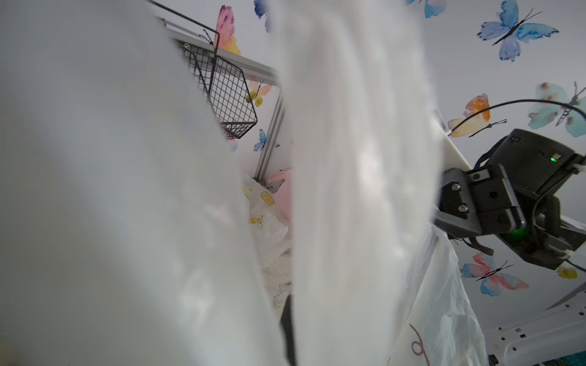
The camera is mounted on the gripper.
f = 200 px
By my estimate, the spot at (505,54) is 0.502m from the camera.
Between the spot at (505,54) and the spot at (522,12), the distance is 0.079m.
Of the spot at (496,278) and the spot at (275,240), the more distant from the viewpoint is the spot at (496,278).
The spot at (522,12) has a depth from the camera of 0.472m.
The estimated depth of the spot at (481,118) from the camera is 0.554m.
